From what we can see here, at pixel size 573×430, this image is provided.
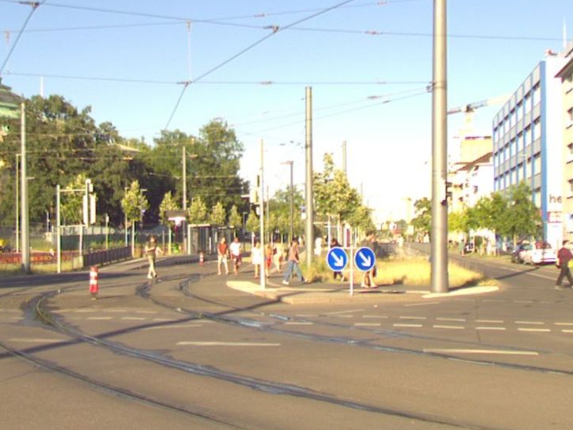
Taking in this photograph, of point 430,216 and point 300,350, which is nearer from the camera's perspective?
point 300,350

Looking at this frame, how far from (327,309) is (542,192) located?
206 ft

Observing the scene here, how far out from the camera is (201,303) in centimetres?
2008

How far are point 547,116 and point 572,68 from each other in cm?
1282

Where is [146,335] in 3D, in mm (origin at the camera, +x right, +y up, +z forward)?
(-2291, -1906, 12632)

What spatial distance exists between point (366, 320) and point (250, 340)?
13.1 feet

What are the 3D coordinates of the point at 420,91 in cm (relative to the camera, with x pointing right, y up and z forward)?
(383, 348, 2352)

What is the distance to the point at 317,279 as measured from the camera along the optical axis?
99.3 feet

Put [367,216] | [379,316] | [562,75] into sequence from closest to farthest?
[379,316], [562,75], [367,216]

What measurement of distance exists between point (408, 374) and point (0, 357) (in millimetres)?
5429

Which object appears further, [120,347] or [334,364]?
[120,347]

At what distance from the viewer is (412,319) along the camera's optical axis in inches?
605

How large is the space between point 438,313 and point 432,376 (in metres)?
8.30

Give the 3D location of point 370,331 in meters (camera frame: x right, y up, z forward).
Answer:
(1.36, -1.89, 13.19)

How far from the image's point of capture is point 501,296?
75.2 feet

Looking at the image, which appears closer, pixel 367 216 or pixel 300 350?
pixel 300 350

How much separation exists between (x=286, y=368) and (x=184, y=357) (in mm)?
1866

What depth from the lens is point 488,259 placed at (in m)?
78.7

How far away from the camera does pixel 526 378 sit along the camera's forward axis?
336 inches

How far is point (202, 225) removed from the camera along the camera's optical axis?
76276mm

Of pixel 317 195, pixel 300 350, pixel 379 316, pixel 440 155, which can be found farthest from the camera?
pixel 317 195

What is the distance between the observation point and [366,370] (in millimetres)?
8981

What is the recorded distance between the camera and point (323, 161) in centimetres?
4465
